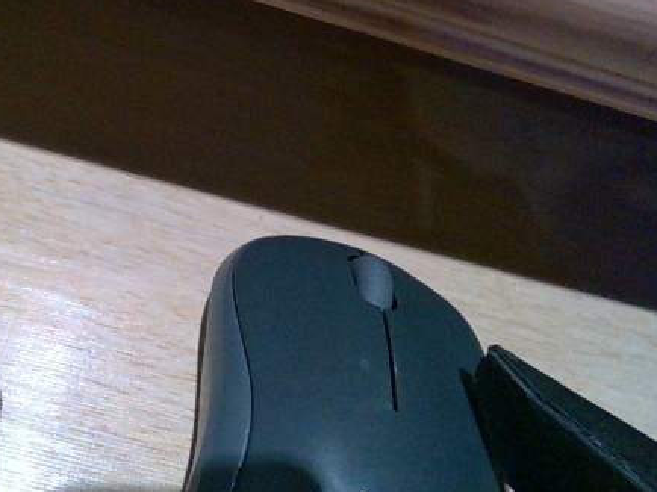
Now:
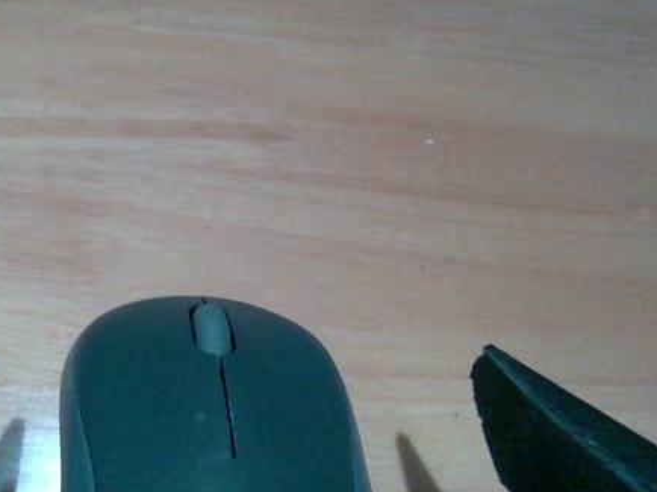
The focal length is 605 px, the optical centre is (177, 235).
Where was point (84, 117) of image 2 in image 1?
out of view
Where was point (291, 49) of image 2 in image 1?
out of view
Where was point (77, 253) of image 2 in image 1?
out of view
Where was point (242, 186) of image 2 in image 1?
out of view
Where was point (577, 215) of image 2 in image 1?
out of view
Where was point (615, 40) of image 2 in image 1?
out of view
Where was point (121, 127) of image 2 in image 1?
out of view
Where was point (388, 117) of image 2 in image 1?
out of view
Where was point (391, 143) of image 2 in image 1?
out of view
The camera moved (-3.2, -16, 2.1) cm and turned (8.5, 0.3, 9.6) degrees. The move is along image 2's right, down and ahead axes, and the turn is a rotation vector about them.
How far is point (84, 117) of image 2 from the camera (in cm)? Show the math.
In image 1: out of view, so can't triangulate
Depth by eye ~ 22.0 cm
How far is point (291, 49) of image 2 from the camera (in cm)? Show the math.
In image 1: out of view, so can't triangulate
Depth by eye ~ 26.8 cm
